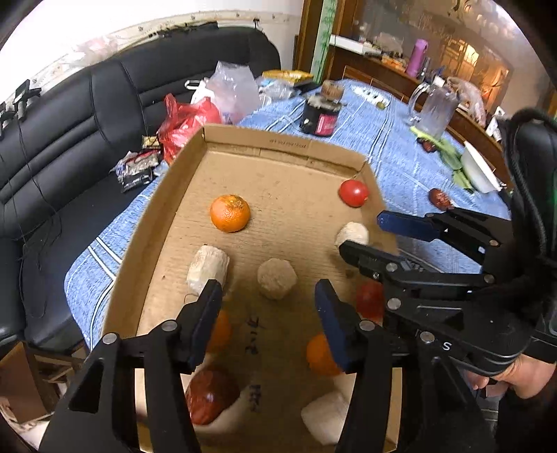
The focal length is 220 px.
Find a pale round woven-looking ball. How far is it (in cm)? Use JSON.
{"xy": [277, 279], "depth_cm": 14.8}
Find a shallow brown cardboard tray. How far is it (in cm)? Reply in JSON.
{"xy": [285, 146], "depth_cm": 23.6}
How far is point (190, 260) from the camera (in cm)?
16.6
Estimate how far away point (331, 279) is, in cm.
17.5
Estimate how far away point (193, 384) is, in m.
0.097
